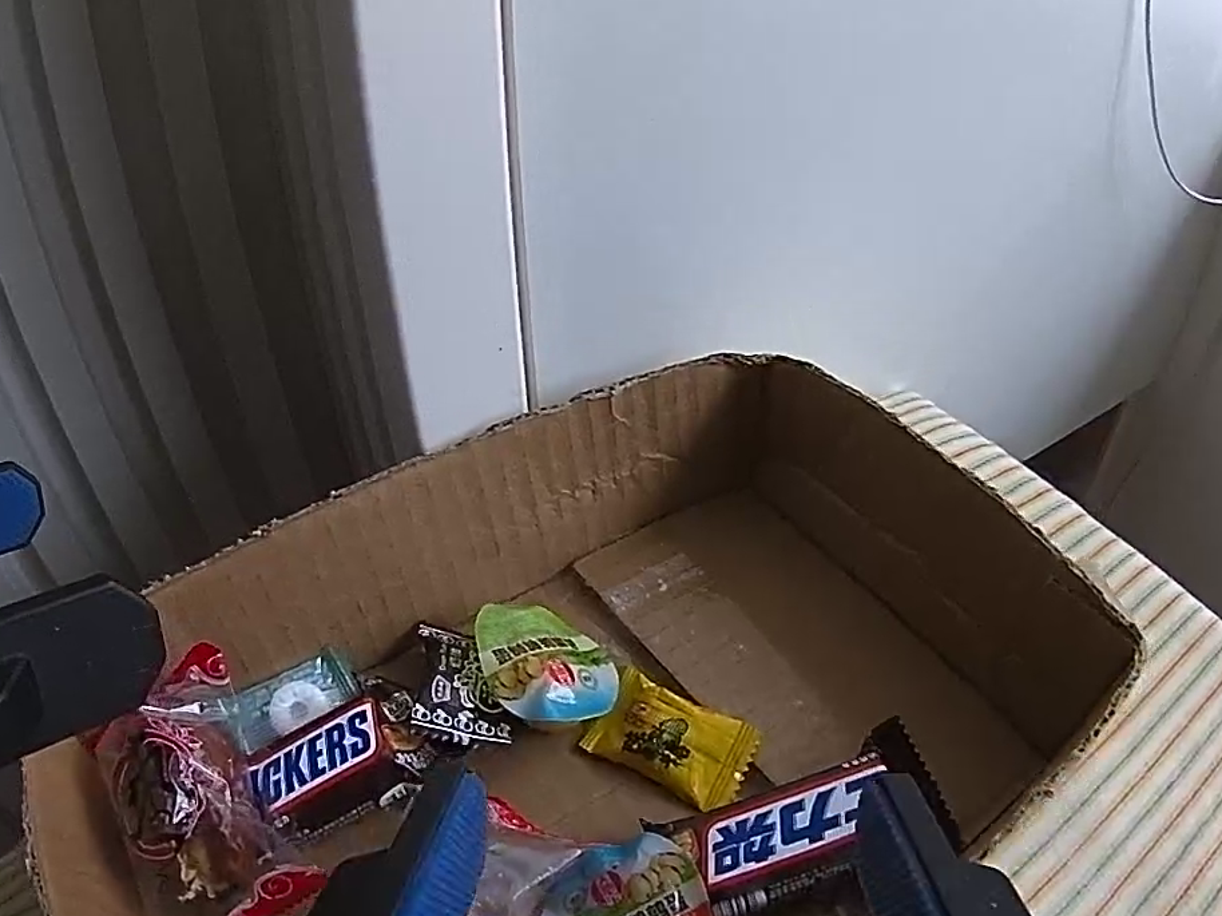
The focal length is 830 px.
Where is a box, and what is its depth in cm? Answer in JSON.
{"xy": [729, 520], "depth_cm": 29.2}
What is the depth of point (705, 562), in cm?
27.8
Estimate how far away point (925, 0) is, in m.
0.230
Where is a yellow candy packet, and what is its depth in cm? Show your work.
Location: (693, 749)
Edges: (611, 709), (743, 776)
Apparent size = √((743 − 611)² + (776 − 709)²) = 148 px
Real size ≈ 4.2 cm
Depth = focal length × real size / apparent size = 830 × 4.2 / 148 = 23.6 cm
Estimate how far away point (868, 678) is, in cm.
24.9
